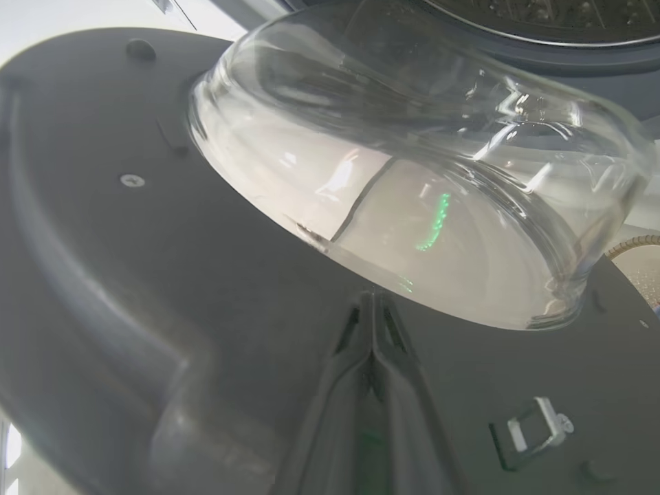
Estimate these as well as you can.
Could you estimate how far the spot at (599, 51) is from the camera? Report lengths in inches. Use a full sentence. Along the camera's viewing axis, the spot at (599, 51) is 11.7 inches out.
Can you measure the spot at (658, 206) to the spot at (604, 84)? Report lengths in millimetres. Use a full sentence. The vector from the spot at (658, 206) to the spot at (604, 84) has a length of 160 millimetres.
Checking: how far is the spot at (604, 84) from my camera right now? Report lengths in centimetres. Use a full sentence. The z-distance from the camera to the spot at (604, 84) is 28.9 centimetres.
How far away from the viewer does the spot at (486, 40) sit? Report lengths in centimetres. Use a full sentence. The spot at (486, 40) appears at a camera distance of 32.8 centimetres.
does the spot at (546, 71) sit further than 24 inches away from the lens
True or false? false
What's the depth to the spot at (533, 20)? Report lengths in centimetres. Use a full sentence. The range from the camera to the spot at (533, 20) is 32.4 centimetres.
